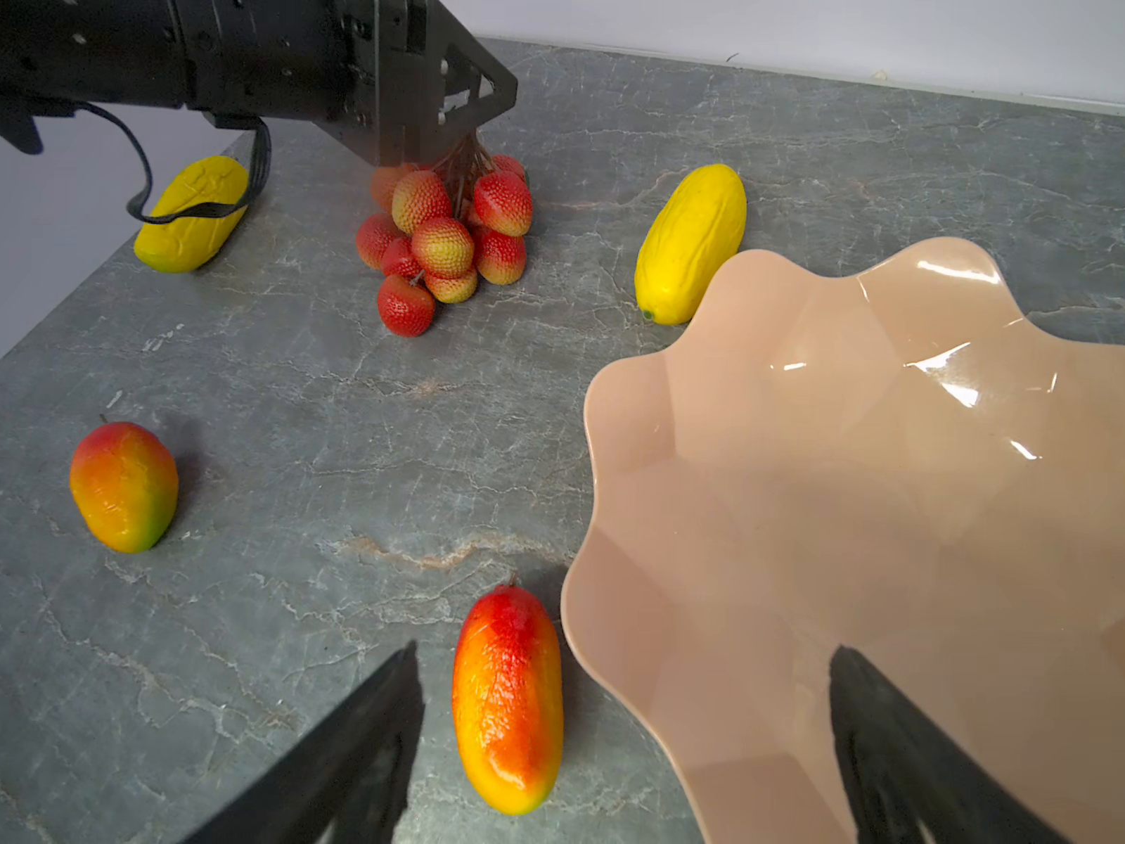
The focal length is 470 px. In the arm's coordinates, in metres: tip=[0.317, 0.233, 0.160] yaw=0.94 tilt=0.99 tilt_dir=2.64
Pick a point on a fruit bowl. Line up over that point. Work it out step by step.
Fruit bowl: at (891, 475)
Going straight down, the gripper lands at: (667, 682)
Offset right in the picture ≈ 0.113 m
Offset up in the picture ≈ 0.084 m
Picture right, in the arm's axes = (cos(yaw), sin(yaw)) = (cos(0.94), sin(0.94)) = (0.590, 0.808)
Picture up, in the arm's axes = (-sin(yaw), cos(yaw)) = (-0.808, 0.590)
Move = offset right × picture right + offset up × picture up = 0.113 × (0.590, 0.808) + 0.084 × (-0.808, 0.590) = (-0.001, 0.141) m
Target = tip + move = (0.317, 0.233) + (-0.001, 0.141) = (0.316, 0.374) m
Length of the move = √((-0.001)² + 0.141²) = 0.141 m
Lined up before moving (within 0.02 m)? 0.141 ≥ 0.02, so no
